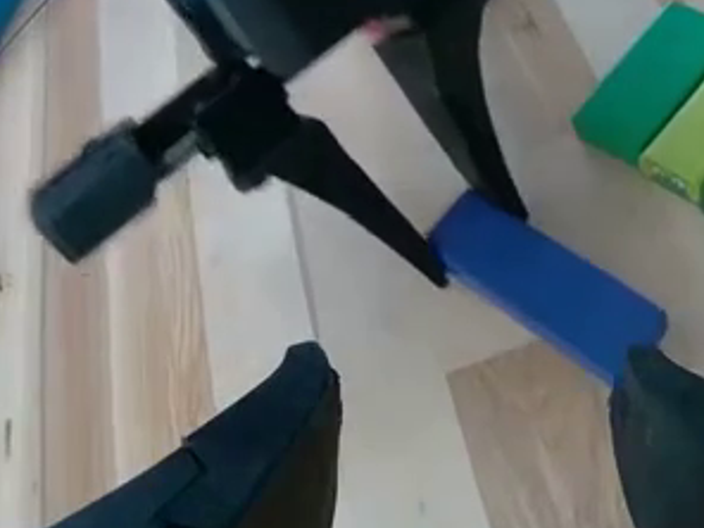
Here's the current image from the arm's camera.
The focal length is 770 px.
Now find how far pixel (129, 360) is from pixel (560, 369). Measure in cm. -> Approx. 17.2 cm
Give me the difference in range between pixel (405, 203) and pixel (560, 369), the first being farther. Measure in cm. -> Approx. 5.2 cm
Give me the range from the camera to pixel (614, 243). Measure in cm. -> Approx. 25.9 cm
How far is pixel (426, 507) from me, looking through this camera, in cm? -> Approx. 24.5 cm
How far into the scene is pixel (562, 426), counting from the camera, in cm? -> Approx. 23.9 cm
